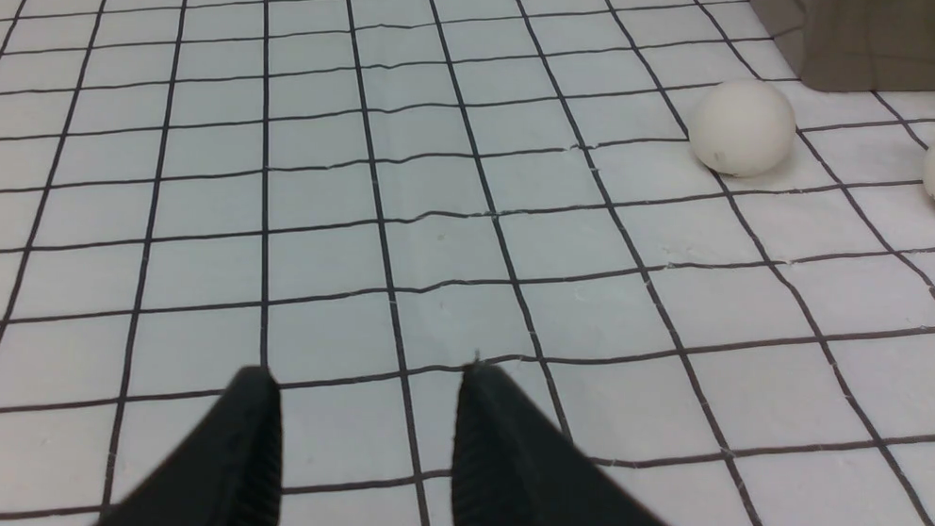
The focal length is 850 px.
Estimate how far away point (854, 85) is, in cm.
39.9
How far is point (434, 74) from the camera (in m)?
0.43
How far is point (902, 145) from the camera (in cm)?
37.3
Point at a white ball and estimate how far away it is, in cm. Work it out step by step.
Pixel: (743, 120)
Edges: (741, 80), (741, 175)
Size in the image = 175 - 80 = 95 px
Physical size ≈ 3.9 cm
Depth = focal length * physical size / size in the image = 850 * 3.9 / 95 = 34.9 cm
